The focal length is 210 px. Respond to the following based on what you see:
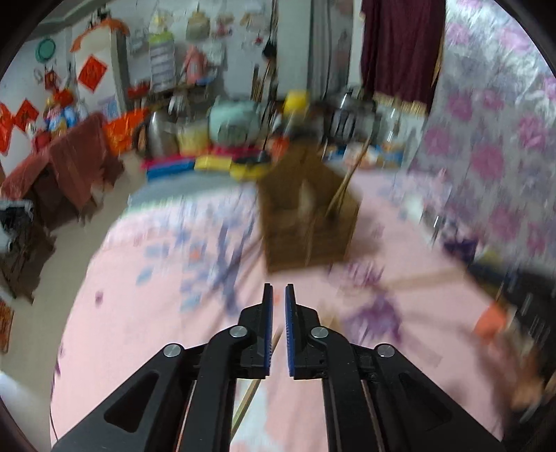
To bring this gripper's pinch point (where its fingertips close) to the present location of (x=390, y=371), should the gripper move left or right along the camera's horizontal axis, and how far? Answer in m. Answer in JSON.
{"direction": "right", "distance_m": 0.037}

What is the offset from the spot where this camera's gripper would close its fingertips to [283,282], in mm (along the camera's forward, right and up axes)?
(212, 7, -40)

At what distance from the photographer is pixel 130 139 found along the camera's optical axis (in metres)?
1.384

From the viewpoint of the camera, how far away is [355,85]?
0.953 meters

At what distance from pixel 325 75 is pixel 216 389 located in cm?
242.3

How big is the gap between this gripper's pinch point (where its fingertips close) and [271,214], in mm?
159

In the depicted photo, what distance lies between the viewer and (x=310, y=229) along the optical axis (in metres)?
0.303

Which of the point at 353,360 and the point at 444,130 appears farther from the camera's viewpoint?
the point at 444,130

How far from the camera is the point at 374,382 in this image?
0.056 meters

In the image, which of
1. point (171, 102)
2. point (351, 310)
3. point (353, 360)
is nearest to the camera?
point (353, 360)

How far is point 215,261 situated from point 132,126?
1.787m

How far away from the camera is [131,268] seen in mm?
353

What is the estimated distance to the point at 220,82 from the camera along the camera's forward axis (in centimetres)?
176.6

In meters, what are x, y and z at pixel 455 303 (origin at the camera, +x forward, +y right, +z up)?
(0.279, 0.326, -0.123)

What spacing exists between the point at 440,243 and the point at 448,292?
0.507 ft

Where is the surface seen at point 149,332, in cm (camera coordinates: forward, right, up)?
(25.7, -19.6, -14.6)

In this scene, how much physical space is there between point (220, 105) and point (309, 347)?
0.929 m

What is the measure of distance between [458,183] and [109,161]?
7.885ft

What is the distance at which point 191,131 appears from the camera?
0.764 meters

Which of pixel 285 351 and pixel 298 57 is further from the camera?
pixel 298 57

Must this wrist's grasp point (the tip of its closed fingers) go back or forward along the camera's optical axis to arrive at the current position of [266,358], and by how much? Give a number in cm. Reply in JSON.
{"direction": "back", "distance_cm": 6.1}

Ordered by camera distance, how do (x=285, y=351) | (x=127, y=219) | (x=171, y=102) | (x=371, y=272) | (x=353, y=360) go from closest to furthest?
(x=353, y=360), (x=285, y=351), (x=371, y=272), (x=127, y=219), (x=171, y=102)

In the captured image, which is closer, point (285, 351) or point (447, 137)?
point (285, 351)

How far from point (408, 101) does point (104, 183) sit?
7.490 feet

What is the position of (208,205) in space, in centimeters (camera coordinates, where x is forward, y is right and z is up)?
(51.1, -17.7, 7.8)

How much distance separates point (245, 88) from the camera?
1877mm

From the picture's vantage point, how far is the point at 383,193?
56.0 centimetres
